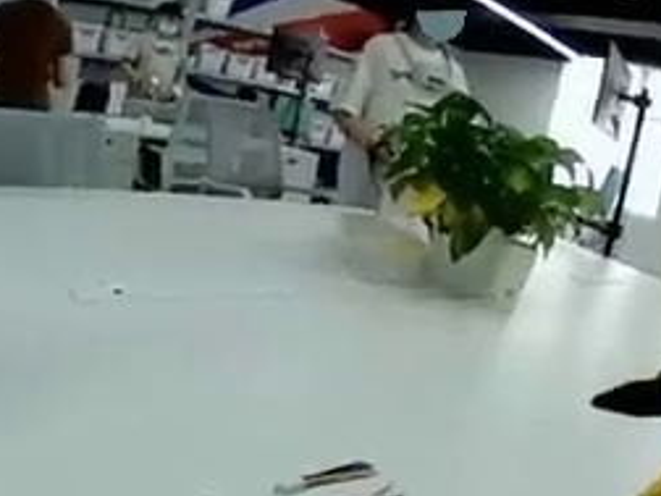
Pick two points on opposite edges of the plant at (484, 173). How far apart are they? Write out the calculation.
Physical span ~ 31.7 cm
Edge pixels: (424, 108), (551, 246)
Span in pixels = sqrt((551 - 424)**2 + (246 - 108)**2) = 188 px
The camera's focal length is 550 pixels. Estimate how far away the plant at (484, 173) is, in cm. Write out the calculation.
Depth = focal length * physical span / span in pixels = 550 * 31.7 / 188 = 92.7 cm
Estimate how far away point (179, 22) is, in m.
4.691
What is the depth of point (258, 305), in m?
0.666
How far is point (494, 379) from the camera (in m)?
0.613
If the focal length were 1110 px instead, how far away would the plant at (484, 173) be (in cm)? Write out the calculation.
Depth = focal length * physical span / span in pixels = 1110 * 31.7 / 188 = 187.2 cm
